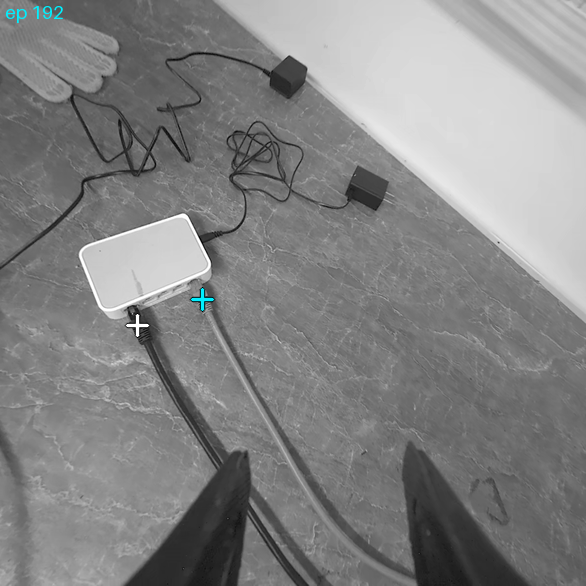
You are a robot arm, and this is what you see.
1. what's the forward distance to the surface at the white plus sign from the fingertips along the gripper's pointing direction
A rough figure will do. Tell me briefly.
19 cm along the approach axis.
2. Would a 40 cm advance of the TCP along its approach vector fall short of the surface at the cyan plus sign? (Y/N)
N
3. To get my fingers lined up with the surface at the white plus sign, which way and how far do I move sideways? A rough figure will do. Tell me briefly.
About 17 cm left, I think.
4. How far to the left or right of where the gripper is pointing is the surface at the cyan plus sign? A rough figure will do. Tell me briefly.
Approximately 12 cm left.
